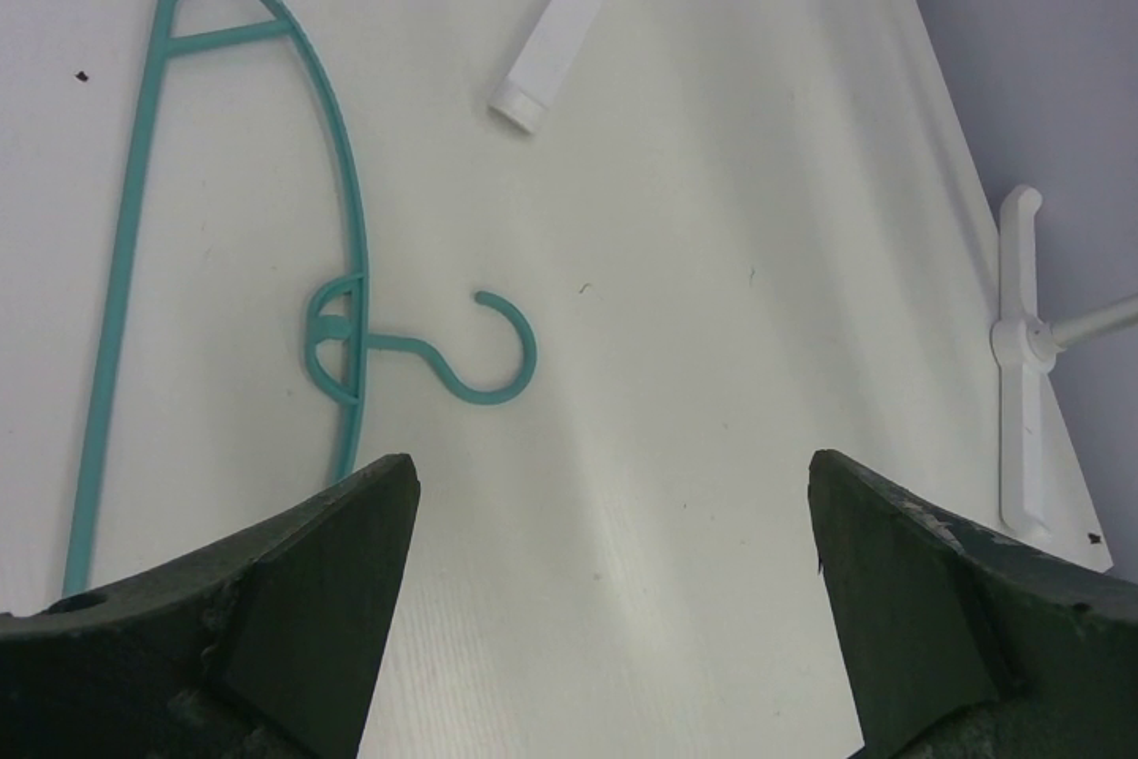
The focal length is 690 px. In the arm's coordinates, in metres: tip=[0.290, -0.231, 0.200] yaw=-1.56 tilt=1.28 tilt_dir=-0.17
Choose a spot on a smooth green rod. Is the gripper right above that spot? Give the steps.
Smooth green rod: pixel (267, 30)
Spot straight below the gripper: (396, 548)
Error right in the picture ≈ -0.090 m
Error up in the picture ≈ 0.240 m
Picture right, in the arm's axes = (cos(yaw), sin(yaw)) = (cos(-1.56), sin(-1.56)) = (0.011, -1.000)
Picture up, in the arm's axes = (-sin(yaw), cos(yaw)) = (1.000, 0.011)
Move = error right · picture right + error up · picture up = -0.090 · (0.011, -1.000) + 0.240 · (1.000, 0.011) = (0.239, 0.093) m
New position = tip + move = (0.290, -0.231) + (0.239, 0.093) = (0.529, -0.138) m
Distance to move = √(0.239² + 0.093²) = 0.256 m
Lined up (within 0.02 m)? 0.256 ≥ 0.02, so no
